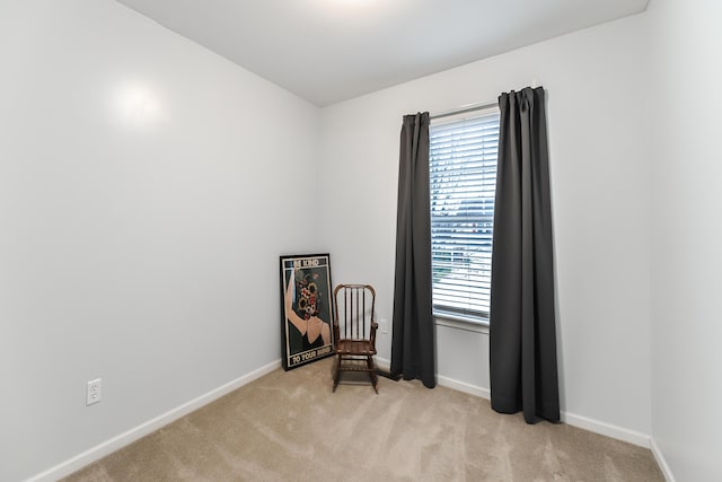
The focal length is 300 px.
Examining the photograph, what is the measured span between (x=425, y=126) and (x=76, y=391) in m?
2.96

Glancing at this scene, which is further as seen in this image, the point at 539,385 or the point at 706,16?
the point at 539,385

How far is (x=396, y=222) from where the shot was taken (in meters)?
2.83

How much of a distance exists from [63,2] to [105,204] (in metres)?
1.07

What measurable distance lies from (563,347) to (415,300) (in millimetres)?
1096

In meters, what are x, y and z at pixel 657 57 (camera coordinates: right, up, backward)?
(1.64, 1.02, -1.68)

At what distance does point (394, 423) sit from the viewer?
208 cm

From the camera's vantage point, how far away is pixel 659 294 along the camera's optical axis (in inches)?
67.5

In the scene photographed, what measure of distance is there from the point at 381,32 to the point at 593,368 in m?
2.68

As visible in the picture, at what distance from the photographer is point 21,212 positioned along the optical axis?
150cm

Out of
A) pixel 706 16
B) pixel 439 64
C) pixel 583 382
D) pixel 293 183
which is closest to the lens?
pixel 706 16

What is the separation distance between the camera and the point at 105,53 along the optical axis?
178 cm

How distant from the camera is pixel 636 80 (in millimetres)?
1856

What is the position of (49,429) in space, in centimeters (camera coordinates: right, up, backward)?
(-164, -99, -159)

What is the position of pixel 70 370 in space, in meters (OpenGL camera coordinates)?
(-1.59, -0.71, -1.66)

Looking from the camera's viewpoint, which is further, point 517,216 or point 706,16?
point 517,216

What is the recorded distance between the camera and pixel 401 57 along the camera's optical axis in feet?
7.82

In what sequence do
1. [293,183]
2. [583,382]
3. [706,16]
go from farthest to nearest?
[293,183], [583,382], [706,16]

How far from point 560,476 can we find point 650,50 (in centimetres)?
247

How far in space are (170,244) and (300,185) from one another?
1.41m

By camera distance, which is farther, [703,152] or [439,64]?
[439,64]

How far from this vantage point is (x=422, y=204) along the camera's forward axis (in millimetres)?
2602

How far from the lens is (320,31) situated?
2.08m
